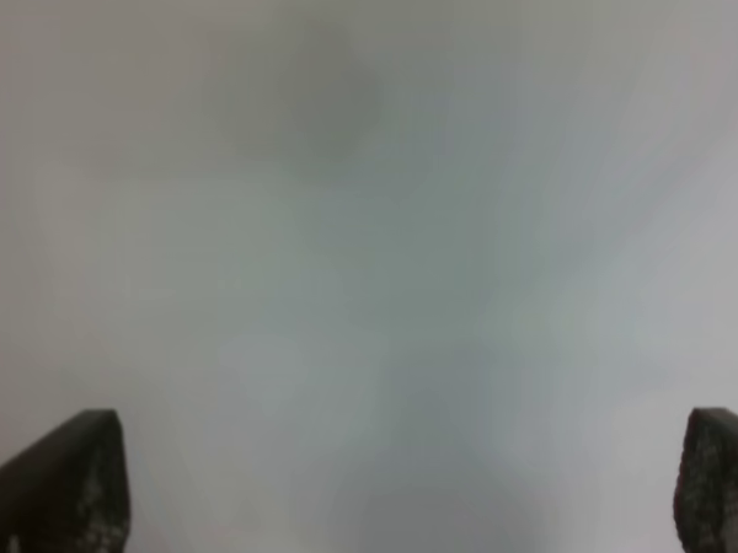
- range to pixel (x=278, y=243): 22.0 centimetres.
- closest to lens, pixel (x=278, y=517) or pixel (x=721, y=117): Pixel (x=721, y=117).
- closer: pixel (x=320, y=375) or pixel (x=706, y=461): Pixel (x=706, y=461).
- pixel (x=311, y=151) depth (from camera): 21.1 centimetres.
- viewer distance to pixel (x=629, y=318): 22.0 centimetres.
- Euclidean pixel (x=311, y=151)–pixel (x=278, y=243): 2.9 centimetres.
